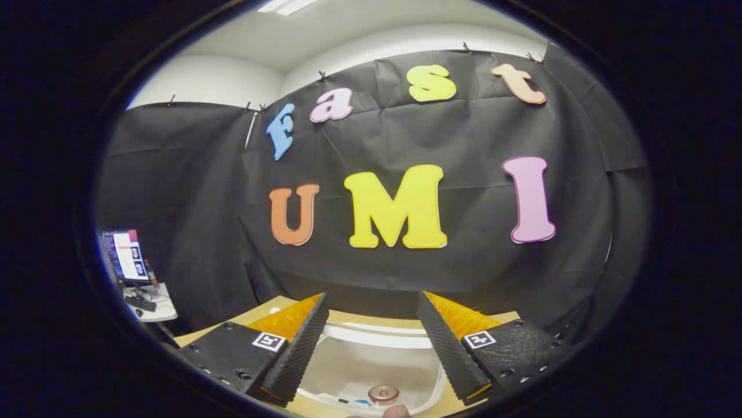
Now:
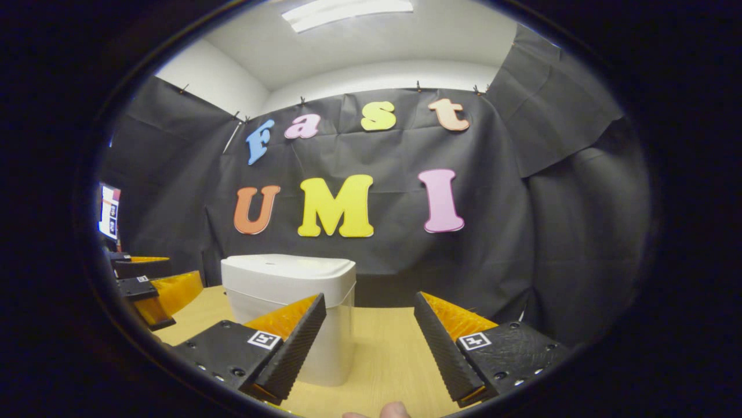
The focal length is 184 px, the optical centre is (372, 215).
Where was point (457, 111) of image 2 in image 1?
[526, 80]
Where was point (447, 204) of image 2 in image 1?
[539, 205]
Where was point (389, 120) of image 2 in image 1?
[446, 87]
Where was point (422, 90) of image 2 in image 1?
[473, 52]
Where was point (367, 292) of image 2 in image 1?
hidden
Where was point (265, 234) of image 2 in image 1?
[310, 245]
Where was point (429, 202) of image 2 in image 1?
[518, 202]
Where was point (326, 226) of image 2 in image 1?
[386, 235]
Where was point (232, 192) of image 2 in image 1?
[263, 196]
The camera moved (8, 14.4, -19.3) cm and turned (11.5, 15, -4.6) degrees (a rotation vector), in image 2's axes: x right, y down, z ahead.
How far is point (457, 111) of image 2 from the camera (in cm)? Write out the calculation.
Same point in image 1: (526, 80)
Lens distortion: too large to triangulate
Depth ≈ 76.6 cm
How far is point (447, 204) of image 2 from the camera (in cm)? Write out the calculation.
Same point in image 1: (539, 205)
Lens distortion: too large to triangulate
Depth ≈ 69.1 cm
